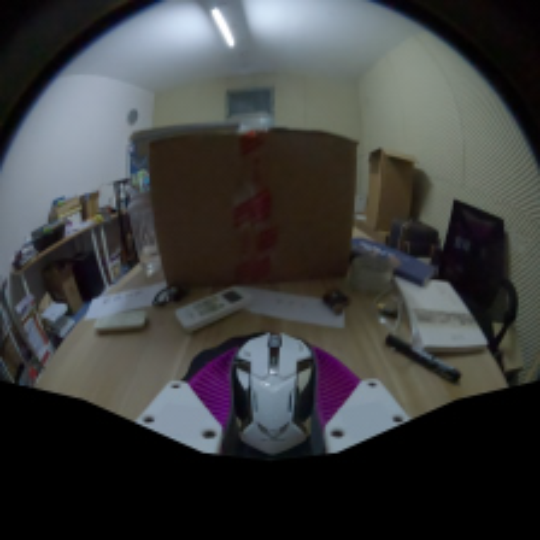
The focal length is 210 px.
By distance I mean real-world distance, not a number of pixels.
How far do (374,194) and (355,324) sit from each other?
1.993m

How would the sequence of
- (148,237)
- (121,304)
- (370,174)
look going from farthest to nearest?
1. (370,174)
2. (148,237)
3. (121,304)

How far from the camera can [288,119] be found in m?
2.917

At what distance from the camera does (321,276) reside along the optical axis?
0.465 metres

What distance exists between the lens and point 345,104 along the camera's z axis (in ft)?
8.840

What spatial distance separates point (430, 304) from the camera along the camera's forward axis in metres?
0.318

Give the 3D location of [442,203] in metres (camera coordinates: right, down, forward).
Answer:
(1.530, -0.585, 1.317)

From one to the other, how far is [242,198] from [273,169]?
3.11 inches

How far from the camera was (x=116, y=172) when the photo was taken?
2.291 meters

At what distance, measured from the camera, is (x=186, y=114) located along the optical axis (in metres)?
2.879

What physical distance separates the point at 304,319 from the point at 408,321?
189mm

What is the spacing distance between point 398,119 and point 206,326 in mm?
2894

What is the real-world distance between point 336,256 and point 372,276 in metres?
0.093

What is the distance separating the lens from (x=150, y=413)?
7.6 centimetres

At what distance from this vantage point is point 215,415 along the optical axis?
0.085 m

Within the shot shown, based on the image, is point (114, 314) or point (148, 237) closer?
point (114, 314)

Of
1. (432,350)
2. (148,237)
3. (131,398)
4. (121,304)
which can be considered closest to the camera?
(131,398)

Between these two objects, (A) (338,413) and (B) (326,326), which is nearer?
(A) (338,413)

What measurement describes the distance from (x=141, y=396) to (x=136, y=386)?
0.019 metres

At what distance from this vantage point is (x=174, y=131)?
32.9 centimetres

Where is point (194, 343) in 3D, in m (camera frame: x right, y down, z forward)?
(-0.114, 0.111, 0.289)

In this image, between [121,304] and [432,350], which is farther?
[121,304]

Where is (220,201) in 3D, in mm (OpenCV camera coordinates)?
(-92, -126, 369)
